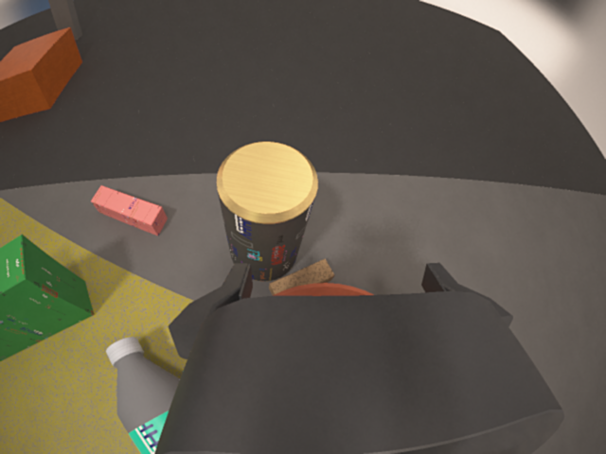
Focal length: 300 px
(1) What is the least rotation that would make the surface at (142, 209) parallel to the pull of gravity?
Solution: 90 deg
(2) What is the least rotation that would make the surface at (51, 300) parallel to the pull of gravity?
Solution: 0 deg
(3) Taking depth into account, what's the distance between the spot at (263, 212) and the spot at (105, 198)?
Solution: 211 mm
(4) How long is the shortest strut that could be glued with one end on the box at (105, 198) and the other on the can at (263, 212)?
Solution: 77 mm
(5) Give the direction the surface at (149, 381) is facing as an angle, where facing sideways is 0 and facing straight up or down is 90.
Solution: 46 deg
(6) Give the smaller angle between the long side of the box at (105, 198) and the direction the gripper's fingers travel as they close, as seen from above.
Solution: 15 deg
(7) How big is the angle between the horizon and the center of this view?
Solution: 61 deg
